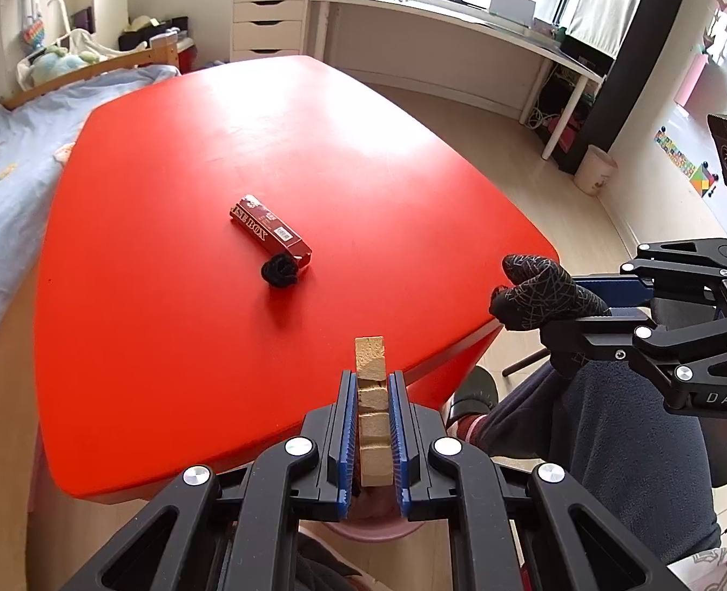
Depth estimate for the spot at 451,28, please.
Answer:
141.7 centimeters
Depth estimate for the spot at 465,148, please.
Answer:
143.5 centimeters
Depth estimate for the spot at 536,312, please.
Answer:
13.3 centimeters
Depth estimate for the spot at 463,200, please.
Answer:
34.9 centimeters
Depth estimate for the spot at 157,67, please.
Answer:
63.9 centimeters
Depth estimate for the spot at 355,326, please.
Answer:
23.8 centimeters
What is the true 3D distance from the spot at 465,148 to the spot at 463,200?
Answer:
129.7 centimeters
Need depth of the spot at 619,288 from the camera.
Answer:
13.3 centimeters
